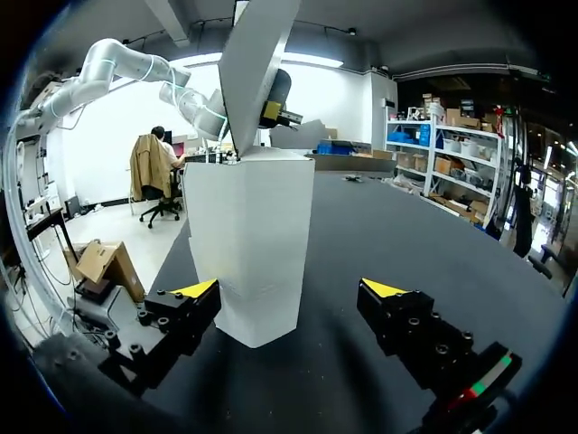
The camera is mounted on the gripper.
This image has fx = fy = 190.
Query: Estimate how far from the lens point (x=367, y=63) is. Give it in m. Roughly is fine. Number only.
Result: 2.61
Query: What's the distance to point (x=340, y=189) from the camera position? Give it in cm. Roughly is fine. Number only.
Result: 61
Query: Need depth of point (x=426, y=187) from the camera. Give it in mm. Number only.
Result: 2345
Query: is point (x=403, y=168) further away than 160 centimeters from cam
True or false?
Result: true
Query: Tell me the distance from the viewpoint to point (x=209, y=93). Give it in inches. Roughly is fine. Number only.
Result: 100
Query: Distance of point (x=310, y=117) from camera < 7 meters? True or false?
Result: true
